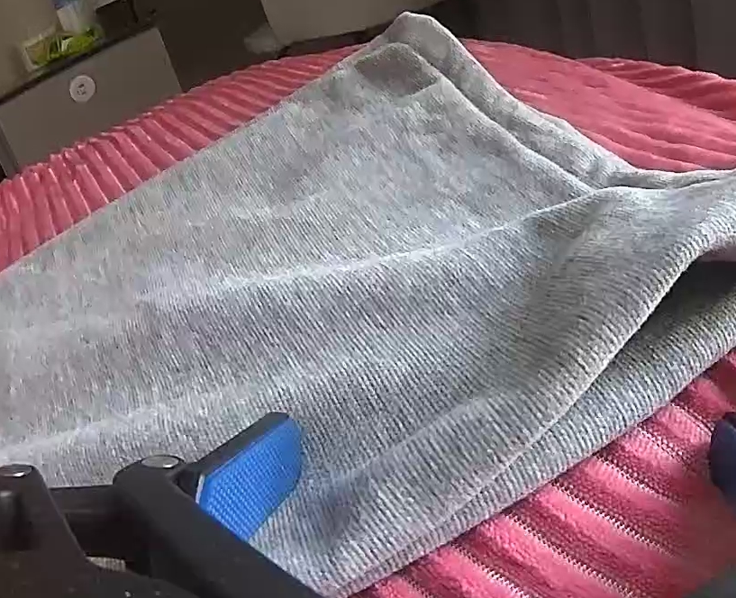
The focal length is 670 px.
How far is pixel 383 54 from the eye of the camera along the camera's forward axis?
30.5cm

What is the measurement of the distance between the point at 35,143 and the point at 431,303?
1.474 m

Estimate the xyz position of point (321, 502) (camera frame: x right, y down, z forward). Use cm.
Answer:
(-1.2, 4.6, 14.8)

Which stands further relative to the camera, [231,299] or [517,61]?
[517,61]

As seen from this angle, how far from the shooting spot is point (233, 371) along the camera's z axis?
0.189 metres

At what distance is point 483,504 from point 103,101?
1.500 m

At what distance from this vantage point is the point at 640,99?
29.8cm

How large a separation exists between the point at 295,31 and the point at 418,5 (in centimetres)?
27.0

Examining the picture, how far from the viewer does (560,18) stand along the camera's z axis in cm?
135.1

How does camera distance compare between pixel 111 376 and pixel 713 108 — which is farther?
pixel 713 108

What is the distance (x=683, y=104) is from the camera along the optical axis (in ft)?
0.949

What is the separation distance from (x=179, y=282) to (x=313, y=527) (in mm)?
113

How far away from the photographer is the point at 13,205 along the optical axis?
475 millimetres

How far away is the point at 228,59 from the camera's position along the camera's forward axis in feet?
5.061

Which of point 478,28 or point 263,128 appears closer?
point 263,128

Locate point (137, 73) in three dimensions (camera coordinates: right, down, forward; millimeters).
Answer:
(-541, -494, 1408)

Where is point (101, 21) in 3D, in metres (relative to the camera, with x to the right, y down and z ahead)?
(-0.704, -0.677, 1.510)

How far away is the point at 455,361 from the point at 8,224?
404 mm

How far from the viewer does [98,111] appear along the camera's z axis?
4.627 ft

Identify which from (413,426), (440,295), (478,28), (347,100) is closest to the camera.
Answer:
(413,426)

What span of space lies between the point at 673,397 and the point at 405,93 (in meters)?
0.194

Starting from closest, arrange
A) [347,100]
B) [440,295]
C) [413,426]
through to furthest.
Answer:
[413,426] → [440,295] → [347,100]

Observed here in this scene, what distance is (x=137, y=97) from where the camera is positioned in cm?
142.9
